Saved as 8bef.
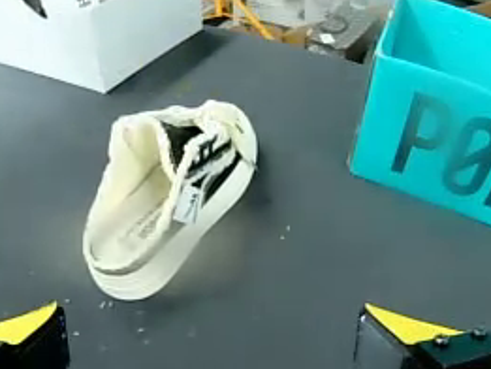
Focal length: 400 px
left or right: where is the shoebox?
Left.
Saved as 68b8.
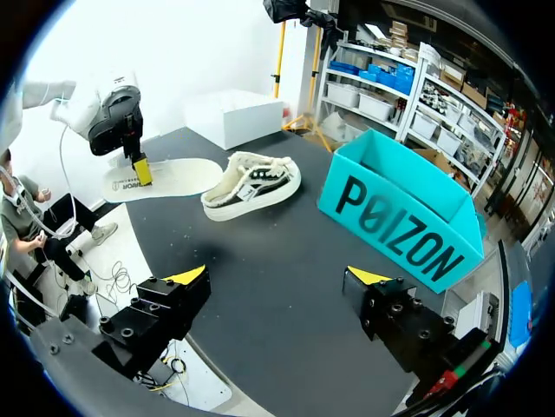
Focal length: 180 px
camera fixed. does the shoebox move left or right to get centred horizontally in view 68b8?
Left.
